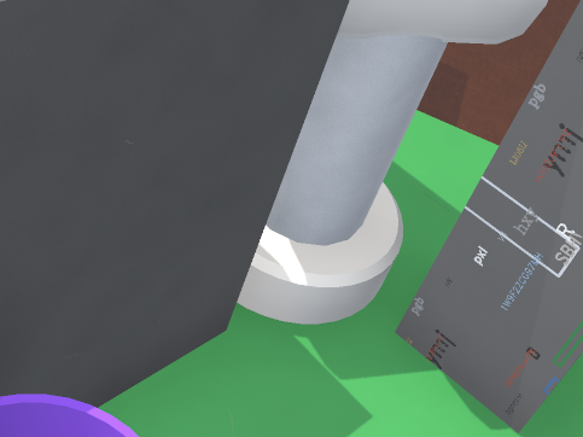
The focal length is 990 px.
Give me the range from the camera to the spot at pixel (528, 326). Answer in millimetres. 428
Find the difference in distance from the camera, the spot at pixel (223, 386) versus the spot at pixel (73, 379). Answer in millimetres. 58
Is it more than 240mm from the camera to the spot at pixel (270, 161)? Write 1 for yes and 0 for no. 1
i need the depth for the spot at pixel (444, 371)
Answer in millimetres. 471
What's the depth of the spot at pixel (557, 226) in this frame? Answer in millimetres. 396
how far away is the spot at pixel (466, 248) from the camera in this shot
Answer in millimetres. 430
